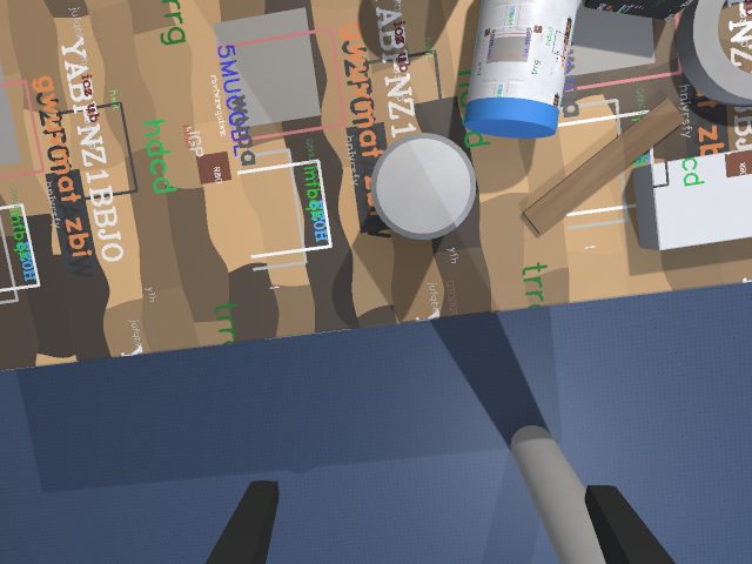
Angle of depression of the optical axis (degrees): 82 degrees
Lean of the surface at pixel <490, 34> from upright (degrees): 38 degrees
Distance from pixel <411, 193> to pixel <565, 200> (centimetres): 17 centimeters
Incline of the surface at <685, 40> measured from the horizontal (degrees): 90 degrees
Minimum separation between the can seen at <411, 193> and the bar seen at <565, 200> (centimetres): 5 centimeters
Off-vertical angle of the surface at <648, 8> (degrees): 0 degrees
